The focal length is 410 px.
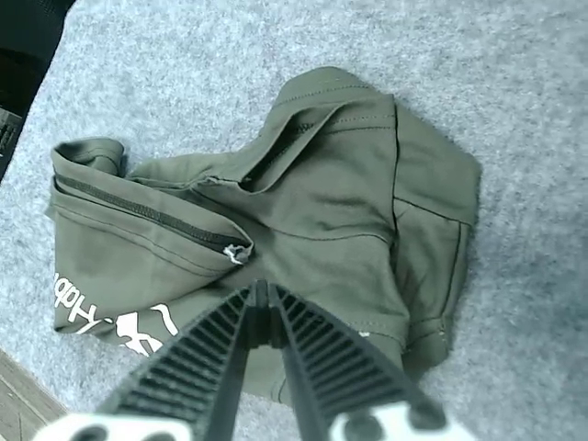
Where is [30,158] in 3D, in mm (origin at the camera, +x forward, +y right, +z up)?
(354, -222, 54)

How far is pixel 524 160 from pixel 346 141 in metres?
0.091

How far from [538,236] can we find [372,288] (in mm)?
84

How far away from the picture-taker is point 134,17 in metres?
0.332

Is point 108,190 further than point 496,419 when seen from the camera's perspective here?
Yes

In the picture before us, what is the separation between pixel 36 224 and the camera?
13.34 inches

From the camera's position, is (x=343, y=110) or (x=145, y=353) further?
(x=145, y=353)

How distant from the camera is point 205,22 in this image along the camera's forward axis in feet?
0.997

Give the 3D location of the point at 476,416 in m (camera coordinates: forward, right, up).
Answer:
(0.201, 0.089, -0.094)

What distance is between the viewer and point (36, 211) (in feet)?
1.120

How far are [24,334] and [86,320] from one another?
0.311ft

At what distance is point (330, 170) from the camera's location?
236 millimetres

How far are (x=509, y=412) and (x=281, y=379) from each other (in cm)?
10.9

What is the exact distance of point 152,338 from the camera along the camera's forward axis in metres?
0.250

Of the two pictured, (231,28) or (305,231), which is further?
(231,28)

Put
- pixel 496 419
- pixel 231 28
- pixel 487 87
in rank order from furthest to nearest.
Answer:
pixel 231 28, pixel 487 87, pixel 496 419

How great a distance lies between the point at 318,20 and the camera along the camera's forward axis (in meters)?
0.268

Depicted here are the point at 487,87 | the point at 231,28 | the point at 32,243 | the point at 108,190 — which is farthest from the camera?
the point at 32,243

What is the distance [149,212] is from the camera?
25.2 cm

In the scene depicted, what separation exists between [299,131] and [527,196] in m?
0.125

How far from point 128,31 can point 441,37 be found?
9.46 inches

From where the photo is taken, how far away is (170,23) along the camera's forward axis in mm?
316

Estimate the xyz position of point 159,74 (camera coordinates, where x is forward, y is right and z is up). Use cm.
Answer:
(31.3, -9.9, 11.0)
